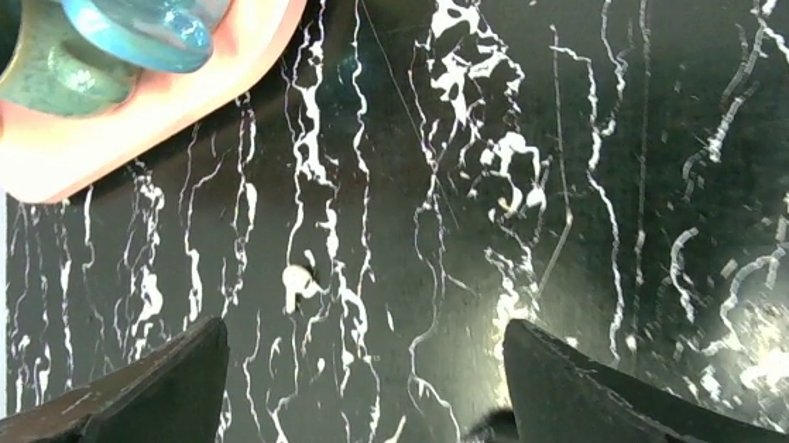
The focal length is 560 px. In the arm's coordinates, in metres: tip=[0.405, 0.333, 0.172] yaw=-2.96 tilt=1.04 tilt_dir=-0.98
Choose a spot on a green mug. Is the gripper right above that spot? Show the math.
Green mug: at (21, 50)
Spot straight below the gripper: (539, 306)
Gap right in the image: about -0.264 m
Gap up in the image: about 0.152 m
Image right, in the arm's axes = (cos(yaw), sin(yaw)) = (cos(-2.96), sin(-2.96)) = (-0.984, -0.181)
Image up, in the arm's axes = (-sin(yaw), cos(yaw)) = (0.181, -0.984)
Move = gap right * image right + gap up * image up = -0.264 * (-0.984, -0.181) + 0.152 * (0.181, -0.984) = (0.287, -0.102) m
Target = tip + move = (0.405, 0.333) + (0.287, -0.102) = (0.692, 0.231) m
Length of the move = sqrt(0.287^2 + (-0.102)^2) = 0.305 m
Lined up (within 0.02 m)? 0.305 >= 0.02, so no
